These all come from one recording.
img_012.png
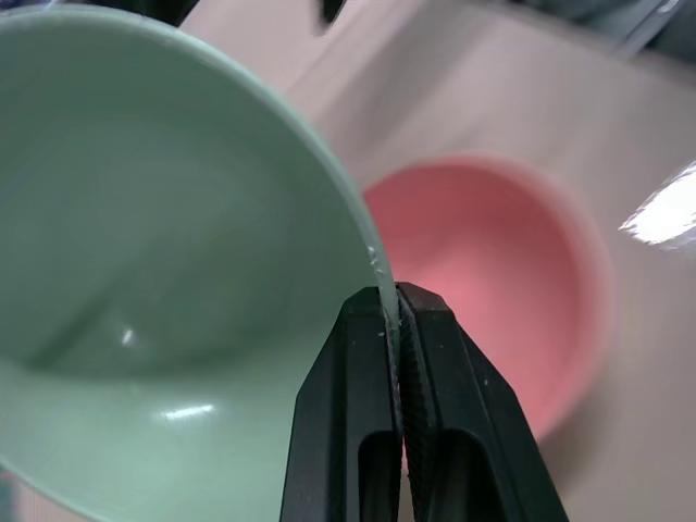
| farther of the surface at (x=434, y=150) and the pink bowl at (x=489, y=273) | The surface at (x=434, y=150) |
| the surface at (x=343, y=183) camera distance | 0.075 m |
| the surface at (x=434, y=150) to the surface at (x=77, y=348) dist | 0.213 m |
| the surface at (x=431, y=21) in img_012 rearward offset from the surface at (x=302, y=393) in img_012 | 0.239 m |
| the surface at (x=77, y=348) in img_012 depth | 0.140 m |
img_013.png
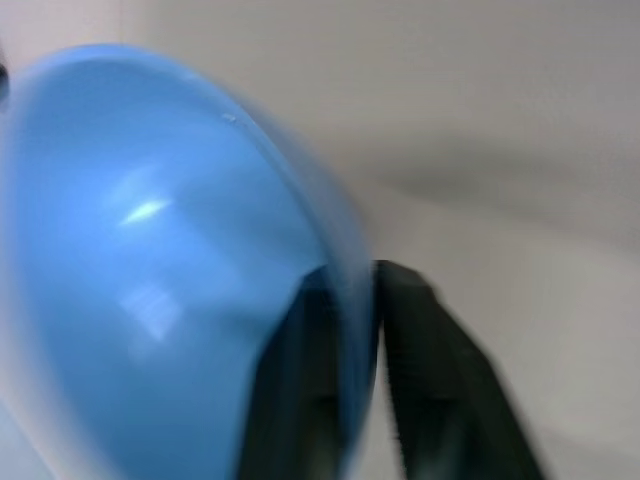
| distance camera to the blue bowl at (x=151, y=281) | 0.159 m |
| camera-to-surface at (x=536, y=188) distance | 0.110 m |
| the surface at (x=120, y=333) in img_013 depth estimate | 0.155 m |
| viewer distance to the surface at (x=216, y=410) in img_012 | 0.135 m |
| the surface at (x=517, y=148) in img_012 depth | 0.234 m |
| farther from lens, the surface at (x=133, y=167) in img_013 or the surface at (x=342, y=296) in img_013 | The surface at (x=133, y=167) in img_013 |
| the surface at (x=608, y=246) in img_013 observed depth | 0.102 m |
